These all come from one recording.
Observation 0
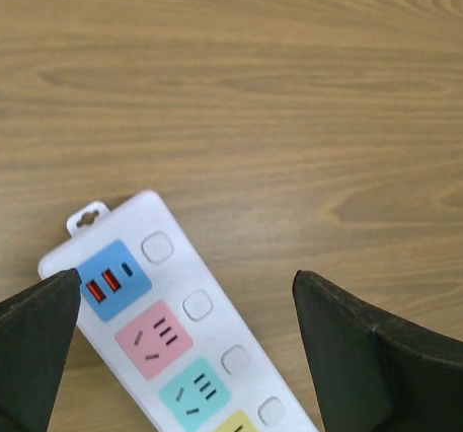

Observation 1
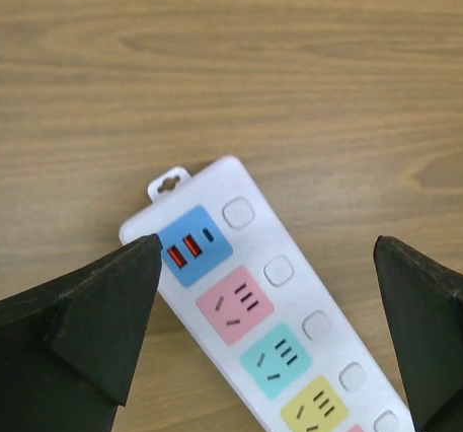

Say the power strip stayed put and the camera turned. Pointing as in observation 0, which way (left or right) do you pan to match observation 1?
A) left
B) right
A) left
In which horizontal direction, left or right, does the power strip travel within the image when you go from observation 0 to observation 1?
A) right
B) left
A) right
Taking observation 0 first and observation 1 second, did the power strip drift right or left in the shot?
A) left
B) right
B) right
